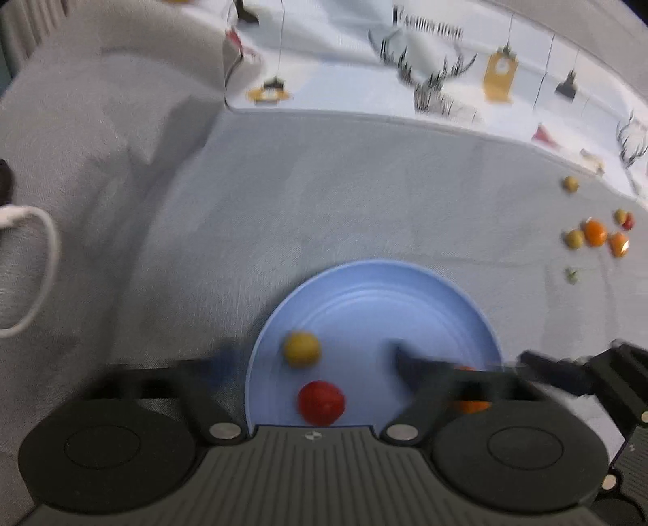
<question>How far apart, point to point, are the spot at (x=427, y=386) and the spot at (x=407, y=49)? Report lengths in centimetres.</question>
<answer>approx. 47.9 cm</answer>
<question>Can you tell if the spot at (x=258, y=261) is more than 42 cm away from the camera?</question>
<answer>no</answer>
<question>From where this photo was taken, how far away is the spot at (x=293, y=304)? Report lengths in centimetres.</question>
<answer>approx. 20.9 cm</answer>
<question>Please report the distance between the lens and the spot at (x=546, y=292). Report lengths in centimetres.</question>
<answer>approx. 25.6 cm</answer>
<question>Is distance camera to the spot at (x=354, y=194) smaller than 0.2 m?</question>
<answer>no</answer>
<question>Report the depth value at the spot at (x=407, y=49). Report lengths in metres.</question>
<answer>approx. 0.357 m</answer>
